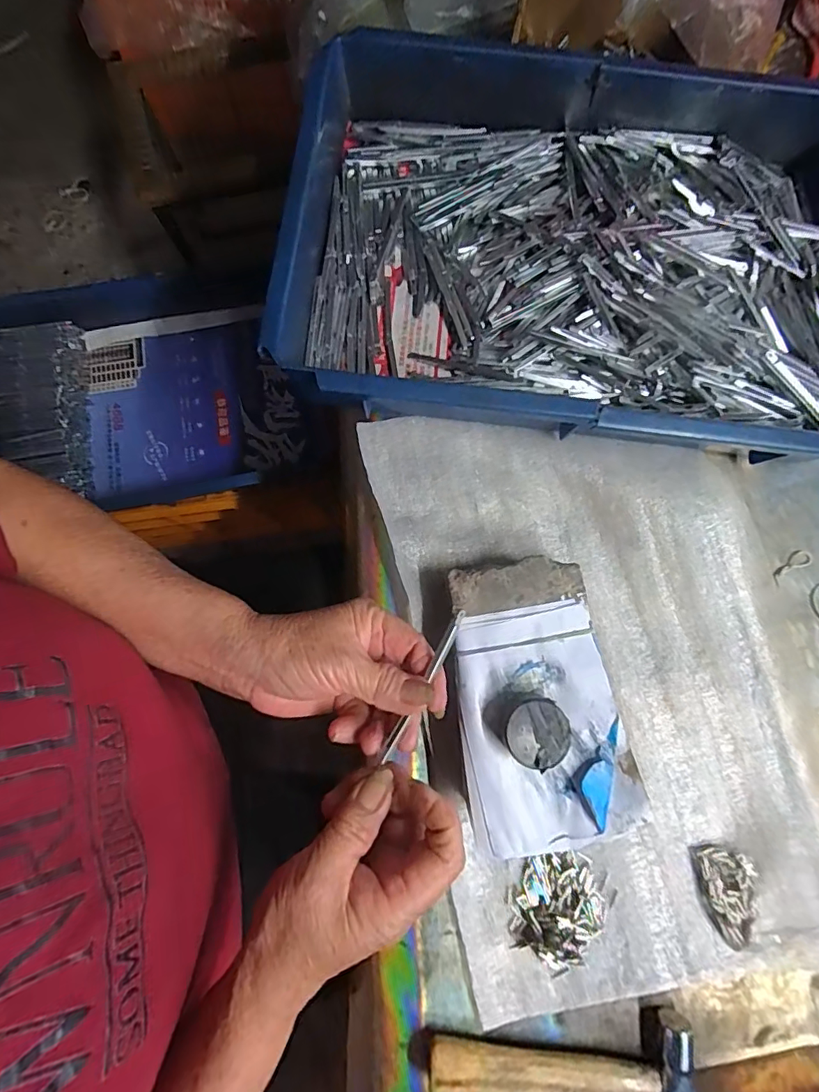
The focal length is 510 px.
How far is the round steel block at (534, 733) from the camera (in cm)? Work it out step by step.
Opposite edges: (509, 696), (558, 765)
Actual size ~ 5.1 cm
Size in the image = sqrt((558 - 509)**2 + (765 - 696)**2) = 85 px
Depth = focal length * actual size / size in the image = 510 * 5.1 / 85 = 30.6 cm
